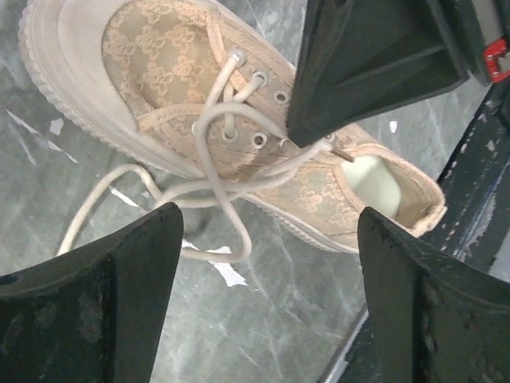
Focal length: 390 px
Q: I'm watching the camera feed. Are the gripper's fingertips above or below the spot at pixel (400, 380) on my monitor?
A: above
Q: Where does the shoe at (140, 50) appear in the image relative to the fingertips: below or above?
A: above
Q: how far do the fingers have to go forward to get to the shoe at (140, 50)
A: 0.082 m
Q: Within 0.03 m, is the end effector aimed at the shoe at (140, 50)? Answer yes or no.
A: no
